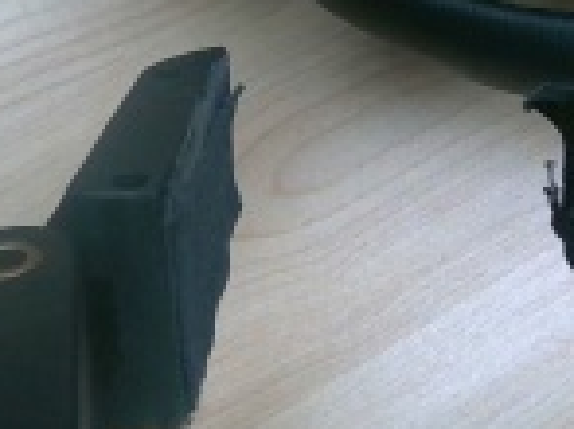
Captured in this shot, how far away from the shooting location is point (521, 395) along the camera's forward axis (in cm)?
21.4

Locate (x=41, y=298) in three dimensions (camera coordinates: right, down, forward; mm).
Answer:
(-20, 7, 74)

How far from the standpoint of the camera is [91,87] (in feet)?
0.663

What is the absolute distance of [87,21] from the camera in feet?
0.664

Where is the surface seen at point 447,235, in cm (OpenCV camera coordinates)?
(4.1, 0.5, 21.3)

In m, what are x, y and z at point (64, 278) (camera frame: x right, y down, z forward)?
(-0.019, 0.005, 0.076)

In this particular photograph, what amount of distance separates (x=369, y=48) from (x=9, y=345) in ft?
0.517

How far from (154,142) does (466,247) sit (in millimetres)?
137

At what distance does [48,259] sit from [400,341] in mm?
144

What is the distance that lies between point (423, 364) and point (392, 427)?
17 millimetres

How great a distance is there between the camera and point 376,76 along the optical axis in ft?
0.692

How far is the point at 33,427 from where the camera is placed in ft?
0.199

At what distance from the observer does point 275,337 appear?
0.207 metres

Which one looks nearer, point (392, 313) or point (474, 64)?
point (474, 64)

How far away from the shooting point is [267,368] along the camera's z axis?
207mm

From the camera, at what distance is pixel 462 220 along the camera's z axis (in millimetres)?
213

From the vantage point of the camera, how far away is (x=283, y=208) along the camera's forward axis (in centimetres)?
20.8

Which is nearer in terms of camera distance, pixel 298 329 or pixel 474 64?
pixel 474 64

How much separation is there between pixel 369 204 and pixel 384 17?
6.0cm

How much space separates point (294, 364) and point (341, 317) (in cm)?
1.6
